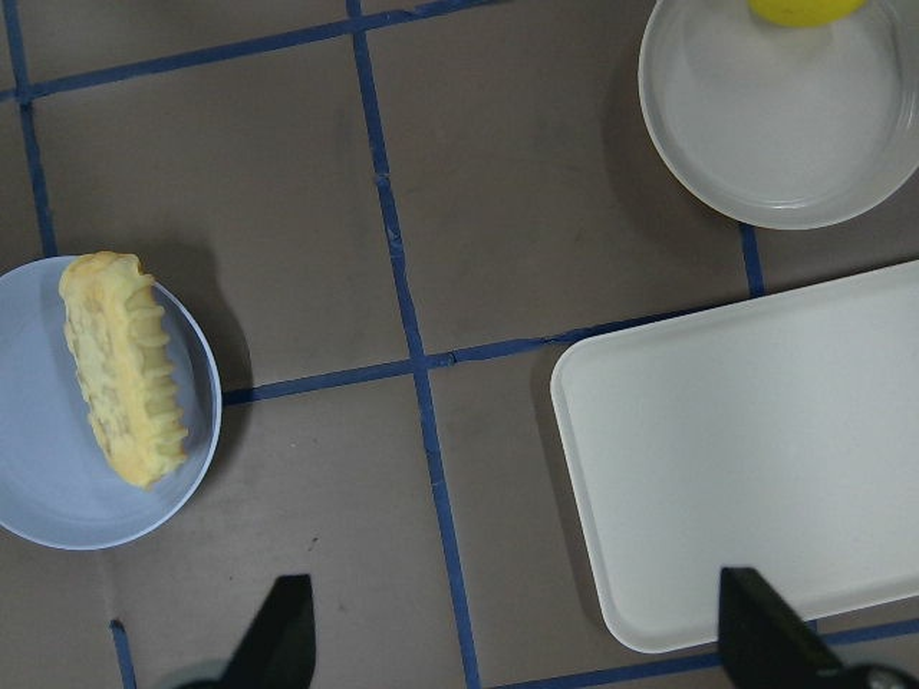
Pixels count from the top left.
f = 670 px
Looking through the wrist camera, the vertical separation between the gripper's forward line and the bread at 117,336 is 3.5 cm up.
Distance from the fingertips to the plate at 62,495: 43.6 cm.
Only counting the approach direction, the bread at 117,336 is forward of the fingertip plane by 25.3 cm.
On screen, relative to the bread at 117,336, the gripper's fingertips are lower.
